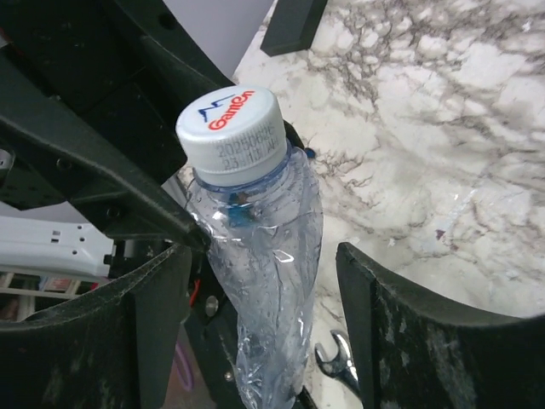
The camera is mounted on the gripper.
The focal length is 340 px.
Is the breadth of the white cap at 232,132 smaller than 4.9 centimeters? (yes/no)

yes

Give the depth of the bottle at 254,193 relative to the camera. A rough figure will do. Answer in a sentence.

The bottle at 254,193 sits 10 centimeters from the camera.

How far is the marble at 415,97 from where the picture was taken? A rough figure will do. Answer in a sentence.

From the lens, the marble at 415,97 is about 35 centimeters away.

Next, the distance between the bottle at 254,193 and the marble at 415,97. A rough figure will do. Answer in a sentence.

The actual distance between the bottle at 254,193 and the marble at 415,97 is close to 31 centimeters.

